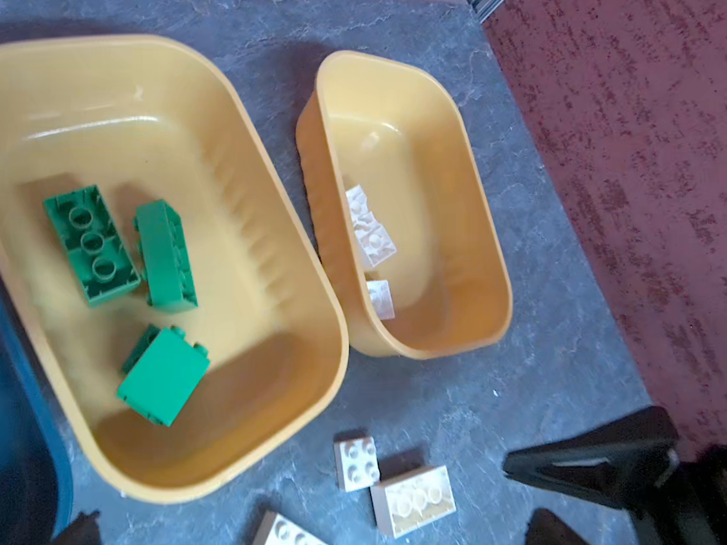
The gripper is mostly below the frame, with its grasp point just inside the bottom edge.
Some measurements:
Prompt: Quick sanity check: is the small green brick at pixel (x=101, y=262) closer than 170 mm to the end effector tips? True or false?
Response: False

